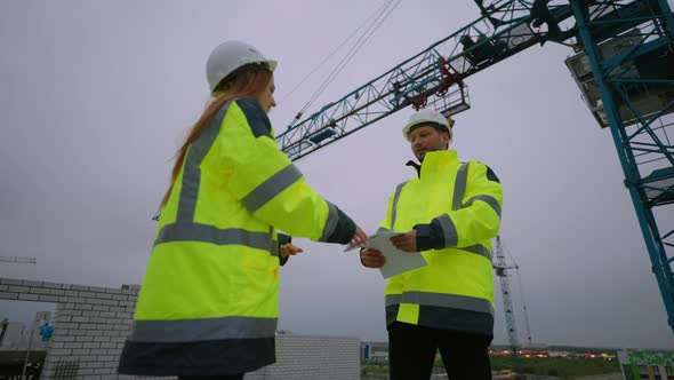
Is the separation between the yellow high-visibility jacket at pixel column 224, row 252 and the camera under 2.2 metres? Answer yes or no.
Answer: yes
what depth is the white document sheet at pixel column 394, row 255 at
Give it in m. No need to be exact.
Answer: 1.7 metres
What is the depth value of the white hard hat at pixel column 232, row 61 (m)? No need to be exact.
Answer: 1.6 metres
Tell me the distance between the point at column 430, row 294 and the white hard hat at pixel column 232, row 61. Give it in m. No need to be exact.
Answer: 1.3 metres
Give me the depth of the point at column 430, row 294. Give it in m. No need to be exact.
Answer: 1.7 metres
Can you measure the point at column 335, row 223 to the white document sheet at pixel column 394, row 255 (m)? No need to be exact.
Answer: 0.4 metres
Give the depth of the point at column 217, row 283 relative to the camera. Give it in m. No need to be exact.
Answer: 1.2 metres
